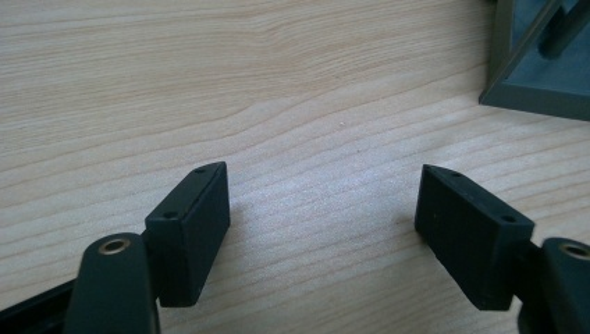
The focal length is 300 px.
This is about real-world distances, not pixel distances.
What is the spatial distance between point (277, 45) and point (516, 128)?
12.0 cm

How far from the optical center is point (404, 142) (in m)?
0.131

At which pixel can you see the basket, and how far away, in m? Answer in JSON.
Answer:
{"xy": [536, 84], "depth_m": 0.127}

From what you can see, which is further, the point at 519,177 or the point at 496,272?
the point at 519,177

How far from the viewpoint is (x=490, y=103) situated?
5.53 inches

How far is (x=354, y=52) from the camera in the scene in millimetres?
155

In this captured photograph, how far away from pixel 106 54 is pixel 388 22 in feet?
0.491

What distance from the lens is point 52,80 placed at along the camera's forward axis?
0.143 meters

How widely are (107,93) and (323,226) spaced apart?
0.379 ft

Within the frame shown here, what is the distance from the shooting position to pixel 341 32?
0.531ft

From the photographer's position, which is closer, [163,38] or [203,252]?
[203,252]

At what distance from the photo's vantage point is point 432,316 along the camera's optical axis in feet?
0.323

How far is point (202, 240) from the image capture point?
77 mm

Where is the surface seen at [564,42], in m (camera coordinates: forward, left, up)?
(0.121, -0.108, 0.050)

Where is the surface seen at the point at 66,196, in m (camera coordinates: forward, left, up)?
(0.116, 0.089, -0.011)

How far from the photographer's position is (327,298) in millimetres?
101

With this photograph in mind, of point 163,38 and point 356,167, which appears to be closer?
point 356,167

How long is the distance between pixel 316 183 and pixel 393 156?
35mm
